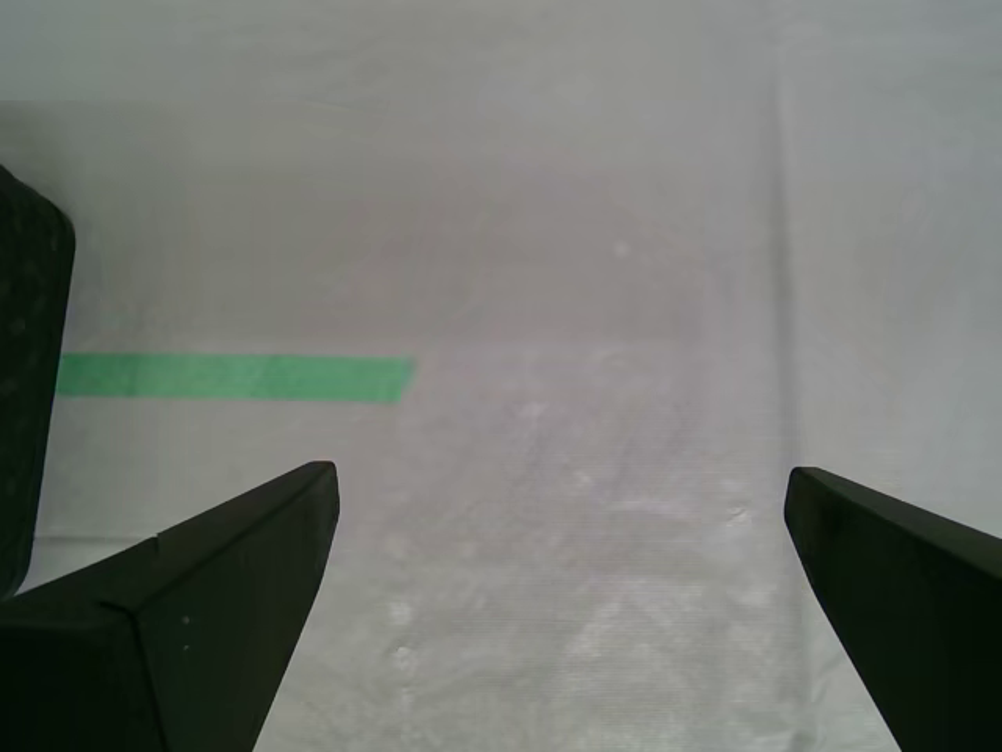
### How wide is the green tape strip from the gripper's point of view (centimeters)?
1.8

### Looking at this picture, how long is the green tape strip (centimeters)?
15.1

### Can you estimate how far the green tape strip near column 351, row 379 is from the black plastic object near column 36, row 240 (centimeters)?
14.1

